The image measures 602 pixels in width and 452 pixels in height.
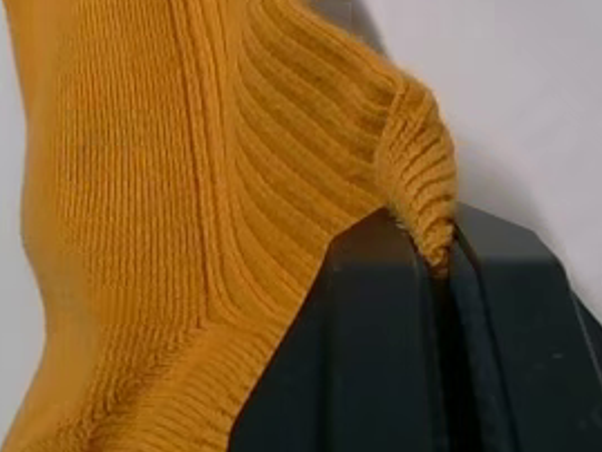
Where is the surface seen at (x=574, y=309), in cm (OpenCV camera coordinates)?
(2.2, 0.7, 7.1)

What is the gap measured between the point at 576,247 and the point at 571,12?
0.129 ft

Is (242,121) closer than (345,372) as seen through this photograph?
No

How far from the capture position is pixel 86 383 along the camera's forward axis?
119mm

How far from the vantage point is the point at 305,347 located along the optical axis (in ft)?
0.231

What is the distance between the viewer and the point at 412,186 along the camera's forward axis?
9.5cm

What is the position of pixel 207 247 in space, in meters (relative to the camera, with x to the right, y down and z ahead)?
(-0.013, 0.003, 0.125)

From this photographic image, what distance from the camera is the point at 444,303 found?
3.02 inches

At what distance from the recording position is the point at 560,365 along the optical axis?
0.066 metres

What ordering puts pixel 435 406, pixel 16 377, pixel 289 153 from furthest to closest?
pixel 16 377
pixel 289 153
pixel 435 406

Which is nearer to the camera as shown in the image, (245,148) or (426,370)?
(426,370)

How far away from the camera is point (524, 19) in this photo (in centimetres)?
13.3

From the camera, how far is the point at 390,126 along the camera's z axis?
0.104 meters

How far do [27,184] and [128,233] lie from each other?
28mm

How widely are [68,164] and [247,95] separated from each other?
3.4cm

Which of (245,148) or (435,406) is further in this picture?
(245,148)

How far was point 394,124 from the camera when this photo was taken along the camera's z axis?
0.340 feet

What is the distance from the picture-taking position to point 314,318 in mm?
73

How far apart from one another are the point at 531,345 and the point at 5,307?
0.108 metres

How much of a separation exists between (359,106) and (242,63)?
0.028 meters

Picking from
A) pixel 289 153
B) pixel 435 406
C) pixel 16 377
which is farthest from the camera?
pixel 16 377

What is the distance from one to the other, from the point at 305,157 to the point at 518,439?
6.1cm

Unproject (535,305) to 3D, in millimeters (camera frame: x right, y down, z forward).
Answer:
(19, 6, 71)
